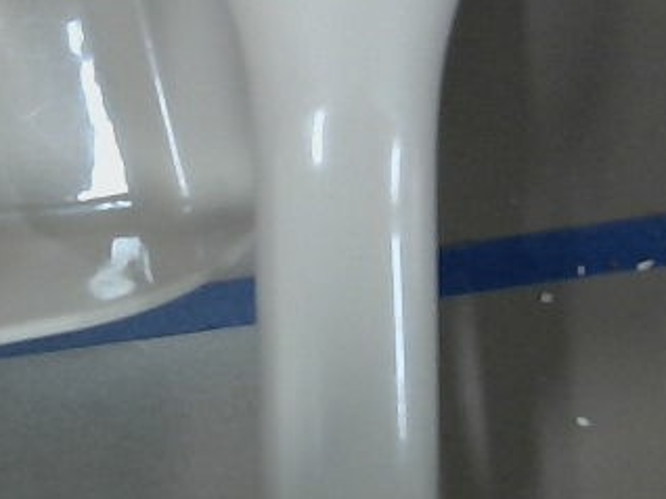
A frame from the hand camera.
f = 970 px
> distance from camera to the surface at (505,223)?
around 17.7 centimeters
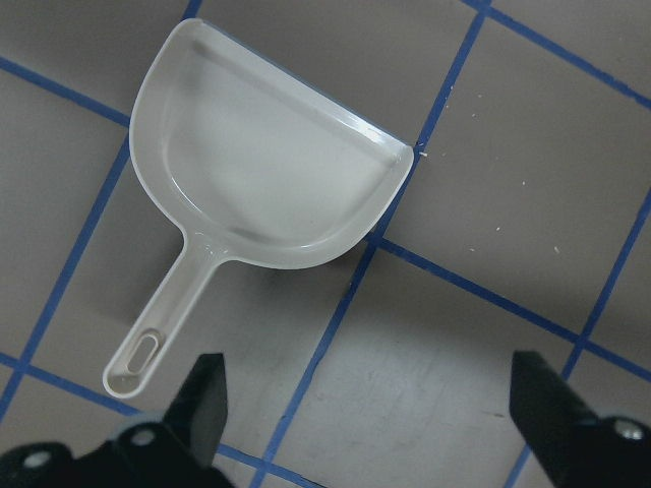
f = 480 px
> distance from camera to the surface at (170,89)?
around 41.5 centimeters
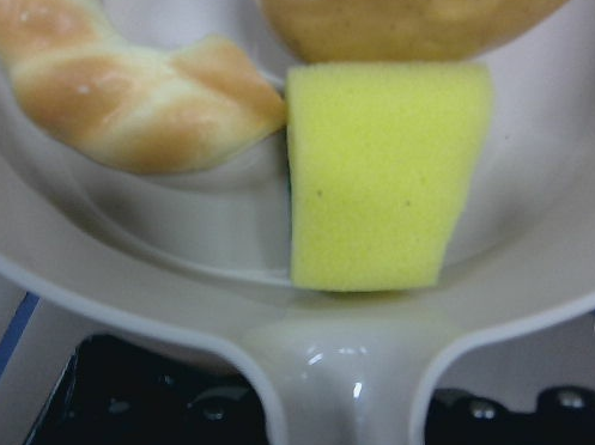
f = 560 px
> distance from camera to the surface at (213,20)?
around 18.0 centimeters
